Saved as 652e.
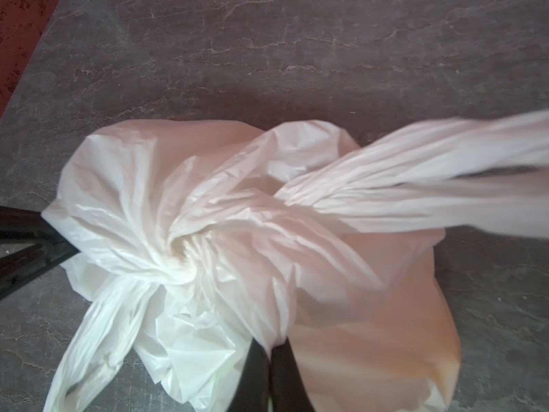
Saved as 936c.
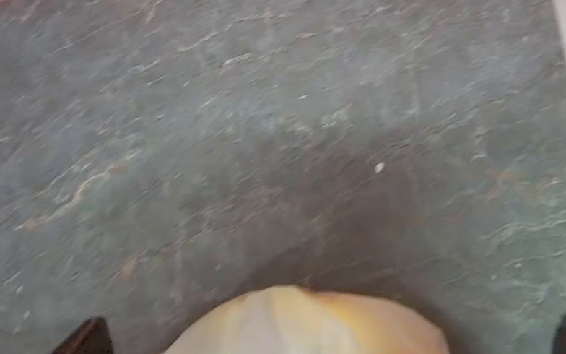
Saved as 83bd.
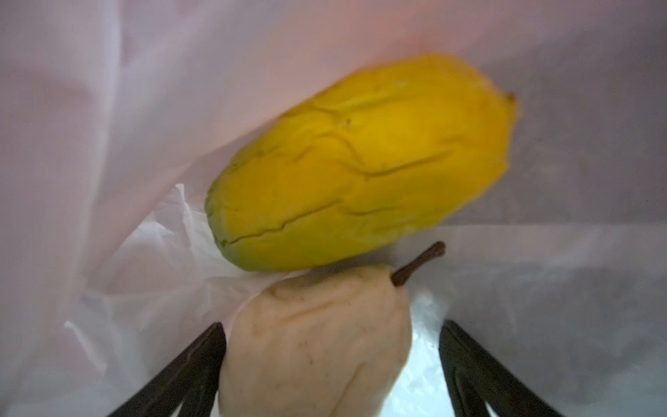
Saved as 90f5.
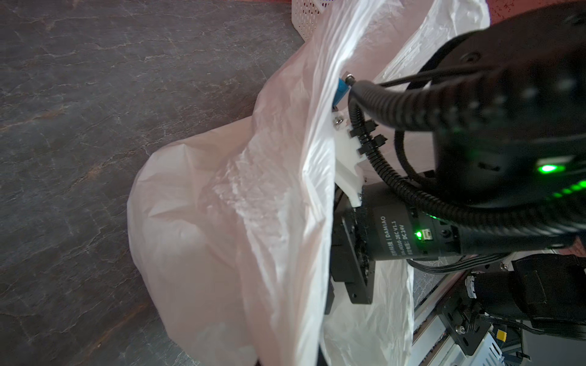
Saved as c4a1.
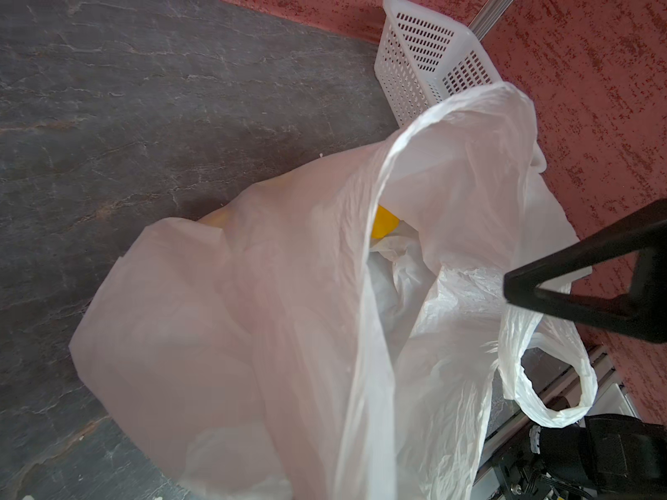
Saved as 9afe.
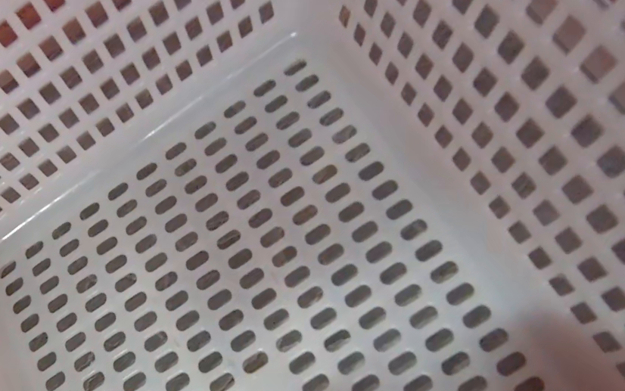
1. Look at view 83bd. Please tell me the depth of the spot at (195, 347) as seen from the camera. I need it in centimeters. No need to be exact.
I'd say 8 centimetres.
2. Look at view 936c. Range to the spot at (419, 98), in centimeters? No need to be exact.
39 centimetres.
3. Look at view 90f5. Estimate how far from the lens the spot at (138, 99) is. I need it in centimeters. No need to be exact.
Estimated at 32 centimetres.
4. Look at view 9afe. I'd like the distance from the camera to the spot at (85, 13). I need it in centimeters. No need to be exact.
Approximately 18 centimetres.
